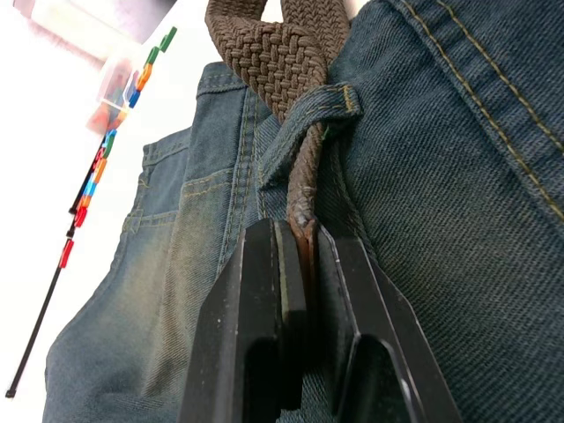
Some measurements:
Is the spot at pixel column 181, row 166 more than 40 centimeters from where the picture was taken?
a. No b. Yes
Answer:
a
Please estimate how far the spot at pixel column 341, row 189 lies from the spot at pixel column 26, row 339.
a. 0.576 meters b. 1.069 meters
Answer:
a
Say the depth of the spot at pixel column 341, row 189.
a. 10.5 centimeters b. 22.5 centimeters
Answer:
a
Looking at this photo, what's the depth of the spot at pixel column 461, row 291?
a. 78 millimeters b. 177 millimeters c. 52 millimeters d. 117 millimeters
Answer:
a
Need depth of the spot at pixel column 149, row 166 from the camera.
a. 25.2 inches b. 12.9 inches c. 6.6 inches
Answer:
b
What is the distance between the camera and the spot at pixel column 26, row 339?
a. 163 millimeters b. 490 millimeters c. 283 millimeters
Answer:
b
